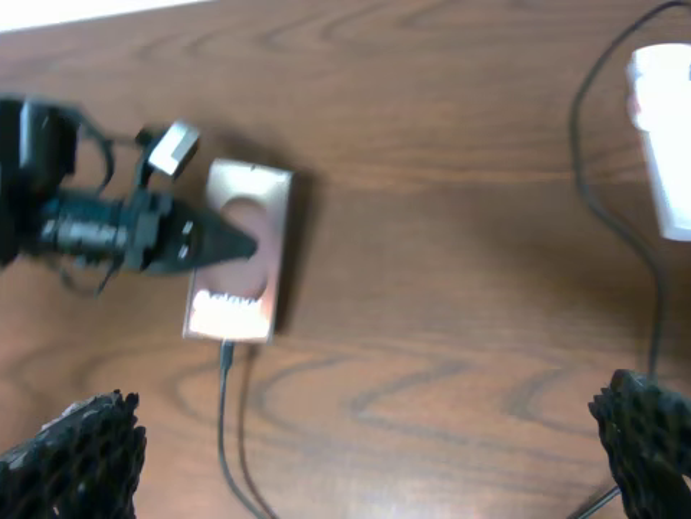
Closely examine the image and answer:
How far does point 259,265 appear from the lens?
435 mm

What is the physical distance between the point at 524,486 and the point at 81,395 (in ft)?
1.431

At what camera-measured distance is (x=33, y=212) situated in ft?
1.210

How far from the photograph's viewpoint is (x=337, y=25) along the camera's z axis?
24.31 inches

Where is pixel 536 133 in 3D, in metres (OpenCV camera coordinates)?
(0.199, -0.131, 0.482)

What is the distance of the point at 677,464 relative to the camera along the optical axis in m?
0.072

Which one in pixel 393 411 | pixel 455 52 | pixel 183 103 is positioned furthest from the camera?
pixel 183 103

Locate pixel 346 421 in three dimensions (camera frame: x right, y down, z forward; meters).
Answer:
(0.001, 0.143, 0.414)

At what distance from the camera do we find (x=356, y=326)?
0.446 meters

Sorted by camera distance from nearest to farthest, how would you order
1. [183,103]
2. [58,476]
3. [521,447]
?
[58,476] → [521,447] → [183,103]

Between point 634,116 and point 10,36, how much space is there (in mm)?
957

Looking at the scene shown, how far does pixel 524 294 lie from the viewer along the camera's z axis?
0.419 metres

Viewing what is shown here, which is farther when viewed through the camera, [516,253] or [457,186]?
[457,186]

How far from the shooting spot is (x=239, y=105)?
23.66 inches

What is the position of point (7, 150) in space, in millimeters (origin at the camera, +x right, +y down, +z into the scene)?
(-242, -78, 336)

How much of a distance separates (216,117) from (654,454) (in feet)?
1.996

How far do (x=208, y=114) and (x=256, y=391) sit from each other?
0.366 meters

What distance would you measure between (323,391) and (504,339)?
0.555 feet

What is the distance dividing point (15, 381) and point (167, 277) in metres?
0.202

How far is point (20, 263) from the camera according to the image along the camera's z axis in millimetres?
585

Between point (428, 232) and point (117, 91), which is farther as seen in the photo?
point (117, 91)

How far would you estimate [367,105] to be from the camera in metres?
0.550

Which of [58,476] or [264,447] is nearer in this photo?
[58,476]
